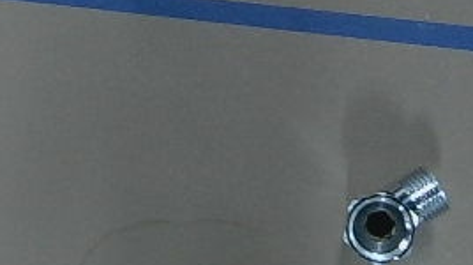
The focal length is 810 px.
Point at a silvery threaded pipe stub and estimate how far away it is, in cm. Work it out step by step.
Pixel: (382, 225)
Edge pixels: (382, 192), (411, 248)
Size in pixels = √((411 − 382)² + (248 − 192)²) = 63 px
True size ≈ 2.2 cm
Distance from the camera = focal length × true size ÷ size in pixels = 810 × 2.2 ÷ 63 = 28.3 cm
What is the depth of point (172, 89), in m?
0.351
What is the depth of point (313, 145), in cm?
34.6
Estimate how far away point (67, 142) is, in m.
0.355
